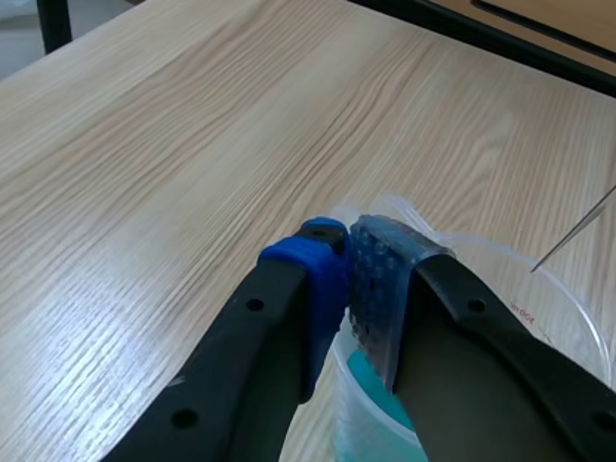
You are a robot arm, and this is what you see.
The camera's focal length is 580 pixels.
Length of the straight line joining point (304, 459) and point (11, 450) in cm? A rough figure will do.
12
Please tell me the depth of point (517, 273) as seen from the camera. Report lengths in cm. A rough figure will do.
23
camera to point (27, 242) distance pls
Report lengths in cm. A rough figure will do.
31
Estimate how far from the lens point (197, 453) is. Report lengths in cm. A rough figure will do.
6
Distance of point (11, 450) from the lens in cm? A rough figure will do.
24
